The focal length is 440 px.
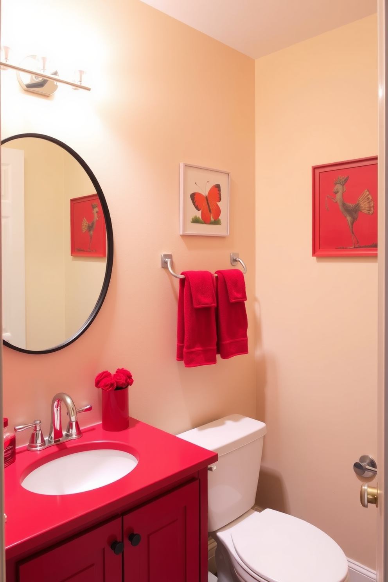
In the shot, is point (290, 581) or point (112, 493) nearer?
point (112, 493)

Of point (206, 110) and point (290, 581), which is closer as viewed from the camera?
point (290, 581)

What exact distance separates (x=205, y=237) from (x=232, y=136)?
55cm

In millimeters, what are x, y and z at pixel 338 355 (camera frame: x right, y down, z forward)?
(673, 302, 2041)

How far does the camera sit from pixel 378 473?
0.73m

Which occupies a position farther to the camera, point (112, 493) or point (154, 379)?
point (154, 379)

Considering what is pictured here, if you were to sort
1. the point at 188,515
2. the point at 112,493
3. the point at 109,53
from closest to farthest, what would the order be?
the point at 112,493 → the point at 188,515 → the point at 109,53

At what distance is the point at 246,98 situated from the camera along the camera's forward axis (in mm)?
2268

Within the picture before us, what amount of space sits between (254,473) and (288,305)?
821 millimetres

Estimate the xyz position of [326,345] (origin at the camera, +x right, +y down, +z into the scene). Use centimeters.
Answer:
(63, 26, 208)

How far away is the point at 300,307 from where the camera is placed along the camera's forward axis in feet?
7.16

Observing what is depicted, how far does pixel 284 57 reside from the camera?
7.17 feet

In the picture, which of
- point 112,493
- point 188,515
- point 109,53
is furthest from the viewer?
point 109,53

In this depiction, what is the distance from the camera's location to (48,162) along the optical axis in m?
1.51

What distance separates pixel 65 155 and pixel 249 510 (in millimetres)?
1699

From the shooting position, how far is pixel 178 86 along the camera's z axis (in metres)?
1.94

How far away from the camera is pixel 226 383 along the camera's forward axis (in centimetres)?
223

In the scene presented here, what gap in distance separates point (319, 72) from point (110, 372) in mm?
1659

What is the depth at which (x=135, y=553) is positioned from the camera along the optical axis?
4.07 feet

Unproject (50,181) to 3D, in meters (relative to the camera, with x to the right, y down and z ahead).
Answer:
(-0.50, -0.38, 1.53)

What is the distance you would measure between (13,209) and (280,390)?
157 cm

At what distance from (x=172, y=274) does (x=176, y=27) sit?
3.58 ft

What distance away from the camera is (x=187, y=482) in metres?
1.41
